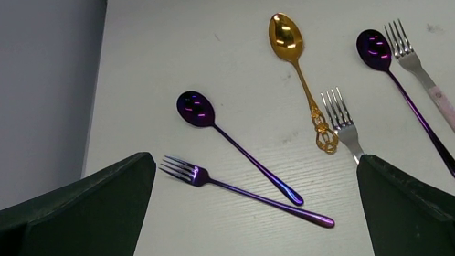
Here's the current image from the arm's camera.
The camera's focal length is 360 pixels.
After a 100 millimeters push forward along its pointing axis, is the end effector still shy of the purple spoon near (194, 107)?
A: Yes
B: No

A: Yes

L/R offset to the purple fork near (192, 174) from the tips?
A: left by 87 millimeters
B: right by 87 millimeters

A: left by 87 millimeters

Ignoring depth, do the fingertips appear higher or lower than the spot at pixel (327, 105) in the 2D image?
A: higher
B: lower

B: lower

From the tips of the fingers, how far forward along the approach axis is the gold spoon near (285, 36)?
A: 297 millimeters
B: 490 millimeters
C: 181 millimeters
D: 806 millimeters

A: 297 millimeters

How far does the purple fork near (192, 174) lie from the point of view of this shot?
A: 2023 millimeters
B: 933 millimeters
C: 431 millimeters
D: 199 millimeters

C: 431 millimeters

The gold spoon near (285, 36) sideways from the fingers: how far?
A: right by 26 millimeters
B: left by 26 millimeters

A: right by 26 millimeters

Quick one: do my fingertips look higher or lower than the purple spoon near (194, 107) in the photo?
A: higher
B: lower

B: lower

